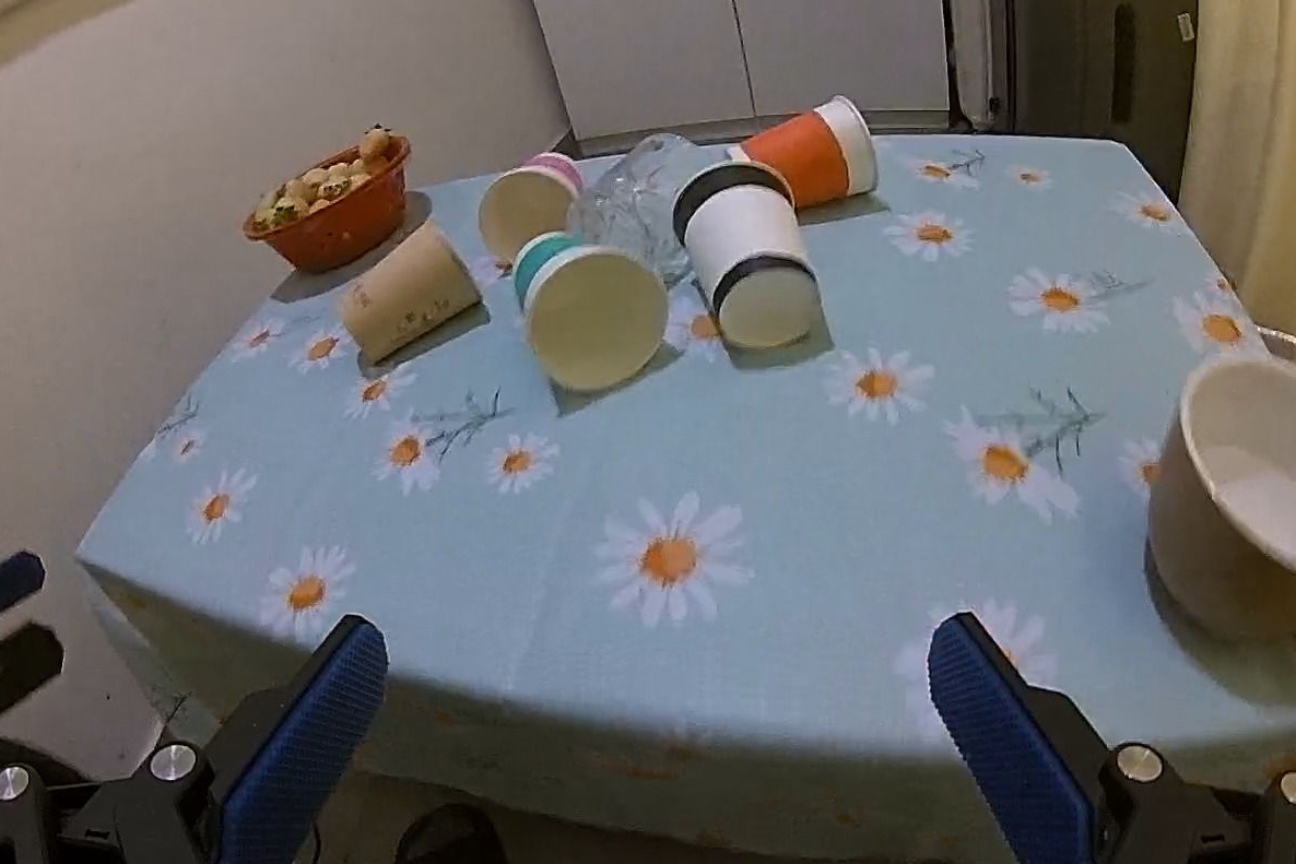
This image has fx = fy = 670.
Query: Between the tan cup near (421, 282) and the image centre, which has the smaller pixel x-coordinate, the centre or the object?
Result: The object.
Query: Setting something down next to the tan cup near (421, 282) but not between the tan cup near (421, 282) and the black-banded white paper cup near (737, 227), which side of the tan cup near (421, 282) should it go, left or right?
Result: Left.
